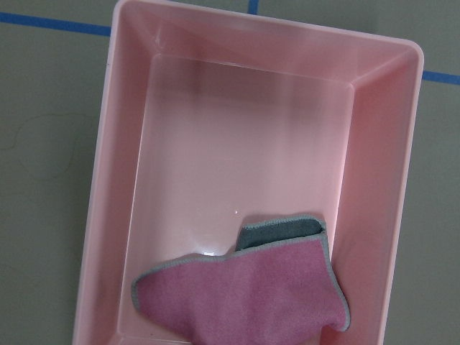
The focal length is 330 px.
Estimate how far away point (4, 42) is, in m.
0.342
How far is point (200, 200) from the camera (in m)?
0.359
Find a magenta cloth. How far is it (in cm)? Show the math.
Location: (270, 294)
Opposite edges: (150, 319), (337, 282)
Size in pixels = √((337 - 150)² + (319 - 282)²) = 191 px
Real size ≈ 19.8 cm
Distance = focal length · real size / size in pixels = 330 · 19.8 / 191 = 34.2 cm
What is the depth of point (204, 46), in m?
0.319
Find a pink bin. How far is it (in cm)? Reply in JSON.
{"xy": [241, 118], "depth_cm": 35.8}
